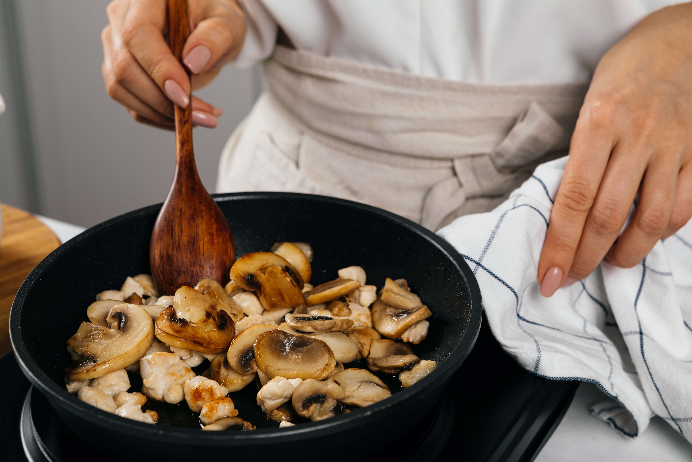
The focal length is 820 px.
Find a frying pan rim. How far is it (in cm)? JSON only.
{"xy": [255, 434], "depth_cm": 37.8}
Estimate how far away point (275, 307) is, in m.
0.54
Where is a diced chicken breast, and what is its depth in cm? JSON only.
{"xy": [164, 377], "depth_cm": 46.8}
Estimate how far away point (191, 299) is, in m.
0.49
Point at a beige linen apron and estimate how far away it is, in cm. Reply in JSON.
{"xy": [394, 137], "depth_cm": 70.7}
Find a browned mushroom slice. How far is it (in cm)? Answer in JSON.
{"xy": [110, 343], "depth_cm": 48.0}
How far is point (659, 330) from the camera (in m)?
0.54
